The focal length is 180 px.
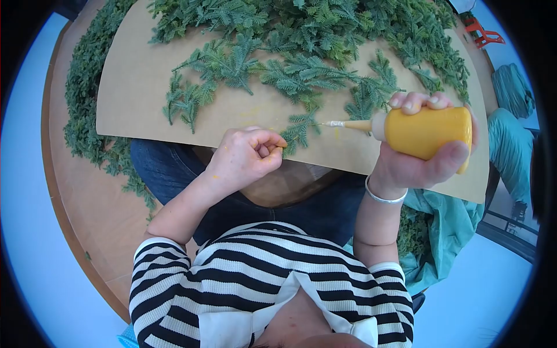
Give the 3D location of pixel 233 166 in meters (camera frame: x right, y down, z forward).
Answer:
(-0.045, -0.014, 0.206)

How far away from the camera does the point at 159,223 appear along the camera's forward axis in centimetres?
25.3

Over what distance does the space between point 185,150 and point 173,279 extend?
29.7cm

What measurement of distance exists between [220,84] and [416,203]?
69.9cm

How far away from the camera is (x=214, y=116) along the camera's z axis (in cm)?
26.2

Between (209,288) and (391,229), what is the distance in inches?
10.52

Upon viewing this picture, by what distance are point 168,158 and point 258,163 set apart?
0.24 meters

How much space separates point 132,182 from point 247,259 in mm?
505

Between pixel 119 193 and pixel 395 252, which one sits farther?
pixel 119 193

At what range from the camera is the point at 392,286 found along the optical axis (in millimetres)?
180

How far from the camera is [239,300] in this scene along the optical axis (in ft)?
0.52

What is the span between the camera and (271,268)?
0.21m

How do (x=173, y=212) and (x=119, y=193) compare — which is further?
(x=119, y=193)

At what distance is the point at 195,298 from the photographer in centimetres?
14.6

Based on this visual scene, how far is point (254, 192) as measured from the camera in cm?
52.7

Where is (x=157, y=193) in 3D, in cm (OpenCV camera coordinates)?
(-26.2, 3.4, 34.8)

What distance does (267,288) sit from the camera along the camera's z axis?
19.0 cm

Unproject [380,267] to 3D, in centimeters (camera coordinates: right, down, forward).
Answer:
(17.2, 14.1, 21.9)

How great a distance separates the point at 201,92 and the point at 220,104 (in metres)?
0.04

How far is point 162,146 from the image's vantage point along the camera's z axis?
1.083ft
